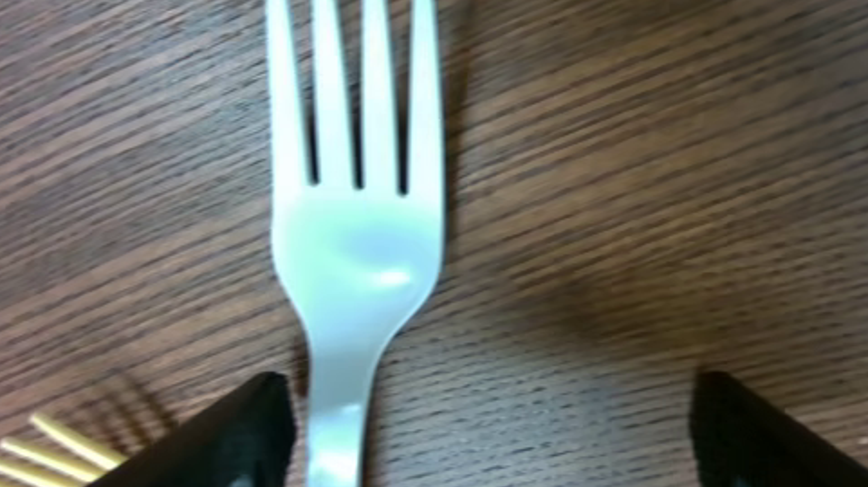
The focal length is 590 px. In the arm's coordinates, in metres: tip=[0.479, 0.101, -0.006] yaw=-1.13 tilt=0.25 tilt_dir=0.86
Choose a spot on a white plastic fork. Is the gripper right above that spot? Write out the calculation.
White plastic fork: at (358, 235)
Spot straight below the gripper: (495, 382)
Offset right in the picture ~ -0.022 m
Offset up in the picture ~ 0.026 m
Picture right, in the arm's axes = (cos(yaw), sin(yaw)) = (cos(-1.13), sin(-1.13)) = (0.427, -0.904)
Picture up, in the arm's axes = (-sin(yaw), cos(yaw)) = (0.904, 0.427)
Move = offset right * picture right + offset up * picture up = -0.022 * (0.427, -0.904) + 0.026 * (0.904, 0.427) = (0.014, 0.031) m
Target = tip + move = (0.479, 0.101) + (0.014, 0.031) = (0.493, 0.132) m
Distance to move = sqrt(0.014**2 + 0.031**2) = 0.034 m
Lined up (within 0.02 m)? 0.034 >= 0.02, so no
